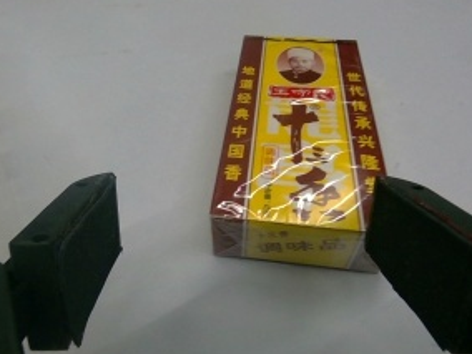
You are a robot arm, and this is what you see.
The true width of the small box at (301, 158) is 5.7 cm.
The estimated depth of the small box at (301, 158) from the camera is 12.9 cm.
